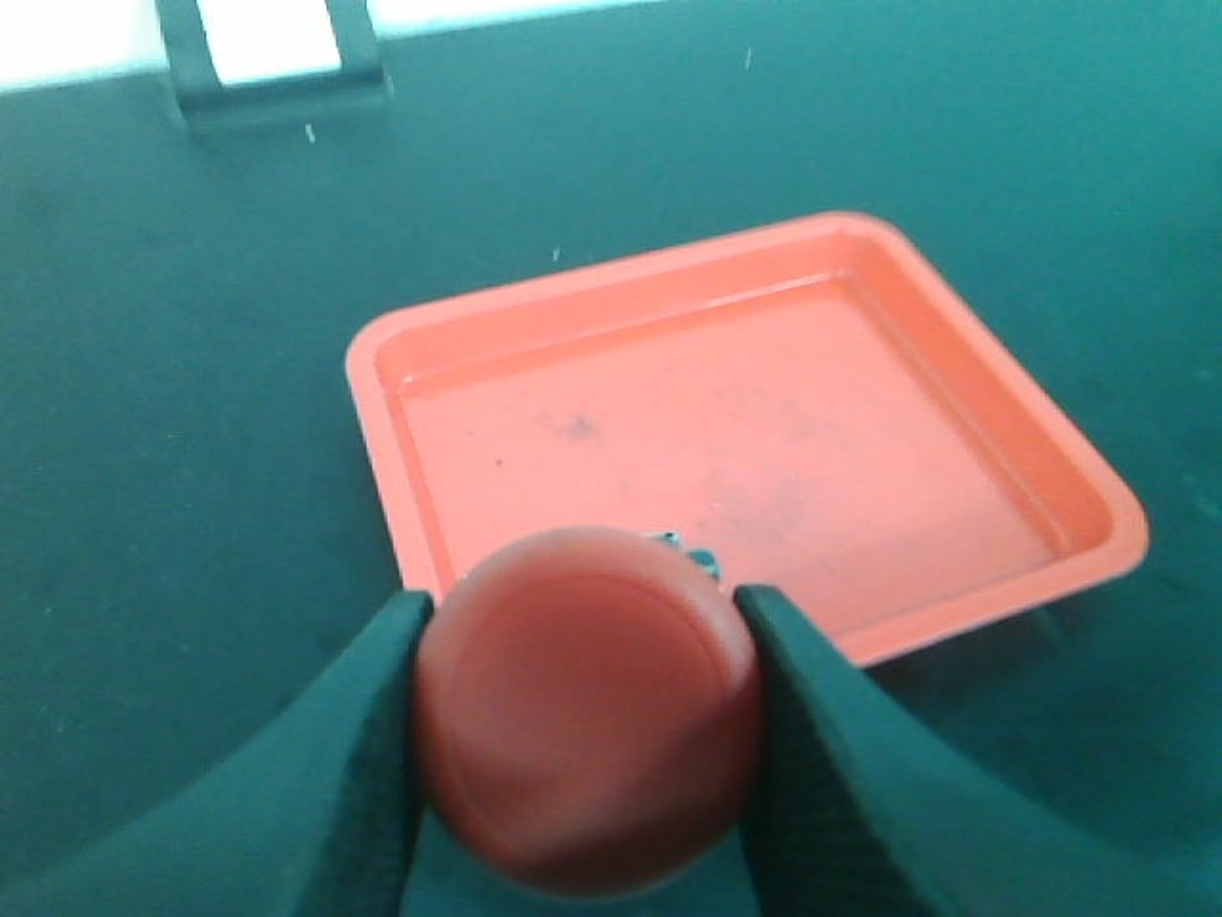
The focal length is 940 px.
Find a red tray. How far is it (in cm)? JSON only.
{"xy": [783, 396], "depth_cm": 52.0}
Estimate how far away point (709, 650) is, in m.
0.102
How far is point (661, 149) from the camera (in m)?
0.675
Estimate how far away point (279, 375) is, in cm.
52.8
